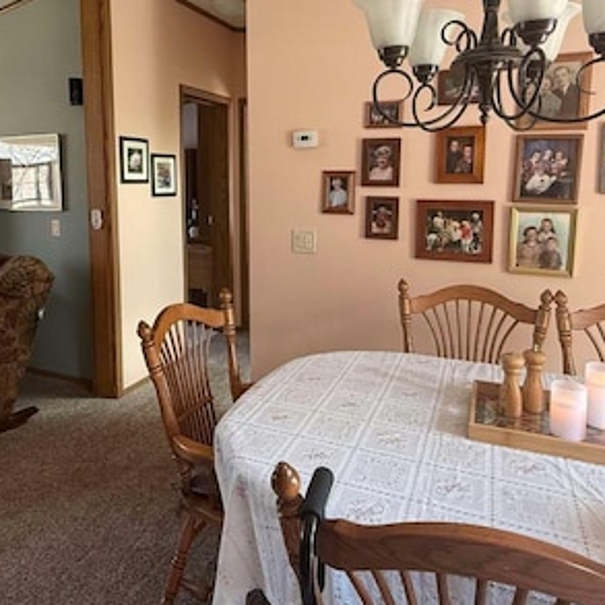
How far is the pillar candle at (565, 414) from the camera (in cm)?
135.1
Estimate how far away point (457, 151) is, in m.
2.64
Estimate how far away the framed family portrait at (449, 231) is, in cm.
268.6
